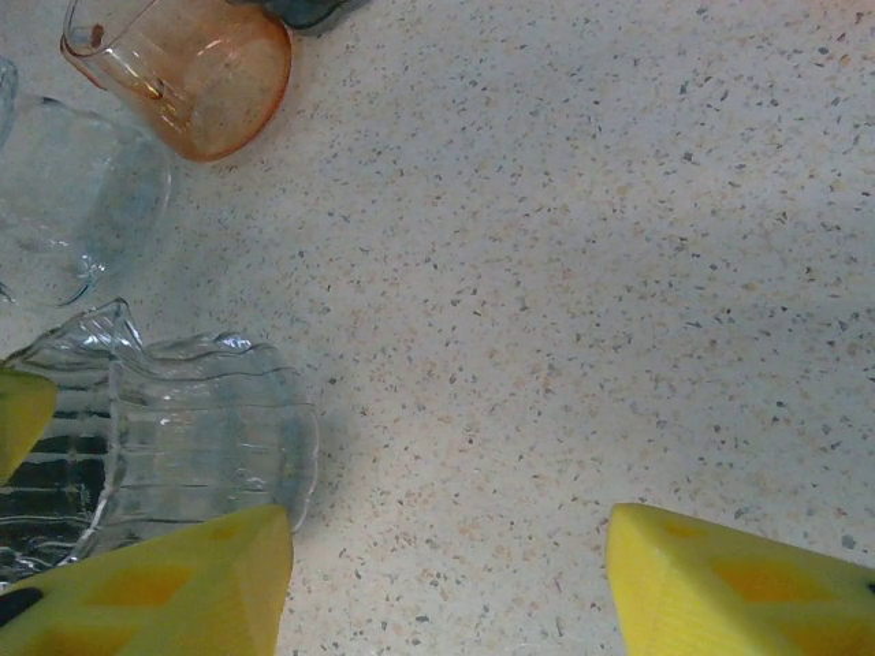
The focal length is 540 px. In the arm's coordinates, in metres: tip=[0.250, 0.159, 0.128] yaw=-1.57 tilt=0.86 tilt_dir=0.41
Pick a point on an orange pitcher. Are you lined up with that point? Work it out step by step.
Orange pitcher: at (198, 67)
Going straight down, the gripper lands at: (581, 516)
Gap right in the image ≈ -0.224 m
Gap up in the image ≈ 0.284 m
Image right, in the arm's axes = (cos(yaw), sin(yaw)) = (cos(-1.57), sin(-1.57)) = (0.001, -1.000)
Image up, in the arm's axes = (-sin(yaw), cos(yaw)) = (1.000, 0.001)
Move = gap right × image right + gap up × image up = -0.224 × (0.001, -1.000) + 0.284 × (1.000, 0.001) = (0.284, 0.224) m
New position = tip + move = (0.250, 0.159) + (0.284, 0.224) = (0.534, 0.383) m
Distance to move = √(0.284² + 0.224²) = 0.362 m
Lined up (within 0.02 m)? 0.362 ≥ 0.02, so no
